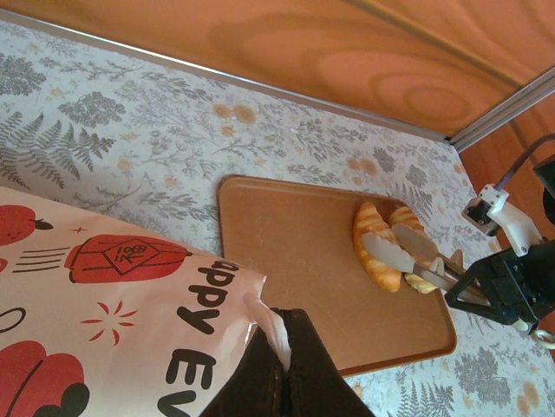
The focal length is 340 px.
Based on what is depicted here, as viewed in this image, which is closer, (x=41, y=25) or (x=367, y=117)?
(x=41, y=25)

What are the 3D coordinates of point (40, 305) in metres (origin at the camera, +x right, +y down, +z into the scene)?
(-0.115, 0.047, 0.162)

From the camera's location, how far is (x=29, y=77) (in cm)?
40.1

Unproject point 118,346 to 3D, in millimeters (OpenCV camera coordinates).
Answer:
(-73, 63, 154)

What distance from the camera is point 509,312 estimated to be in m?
0.333

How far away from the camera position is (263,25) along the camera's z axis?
53.8 centimetres

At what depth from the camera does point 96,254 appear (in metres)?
0.195

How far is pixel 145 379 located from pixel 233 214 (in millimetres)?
313

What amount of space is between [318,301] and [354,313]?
60 millimetres

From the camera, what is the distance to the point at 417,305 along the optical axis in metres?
0.537

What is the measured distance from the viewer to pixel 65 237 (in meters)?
0.204

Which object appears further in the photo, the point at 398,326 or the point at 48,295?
the point at 398,326

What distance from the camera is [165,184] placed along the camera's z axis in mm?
426

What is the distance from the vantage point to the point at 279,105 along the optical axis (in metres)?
0.605

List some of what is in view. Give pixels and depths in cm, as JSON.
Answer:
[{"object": "bag", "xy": [113, 330], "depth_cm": 15.8}]

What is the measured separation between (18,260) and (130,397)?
0.105m

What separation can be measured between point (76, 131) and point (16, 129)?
5.8 cm

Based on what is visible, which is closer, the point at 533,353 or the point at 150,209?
the point at 150,209
